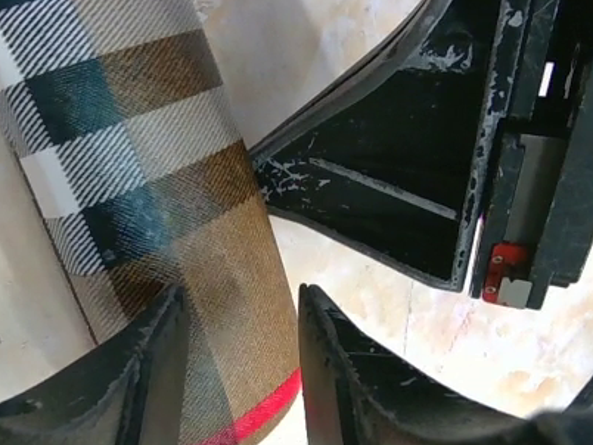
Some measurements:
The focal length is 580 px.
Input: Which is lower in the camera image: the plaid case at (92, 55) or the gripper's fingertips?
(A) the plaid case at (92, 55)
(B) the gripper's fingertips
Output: (B) the gripper's fingertips
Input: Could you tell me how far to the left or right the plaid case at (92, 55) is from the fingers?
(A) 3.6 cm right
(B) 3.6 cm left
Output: (B) 3.6 cm left
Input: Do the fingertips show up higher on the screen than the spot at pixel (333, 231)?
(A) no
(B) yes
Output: (A) no
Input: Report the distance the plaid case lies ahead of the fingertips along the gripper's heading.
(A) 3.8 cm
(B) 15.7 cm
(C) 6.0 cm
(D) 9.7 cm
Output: (A) 3.8 cm
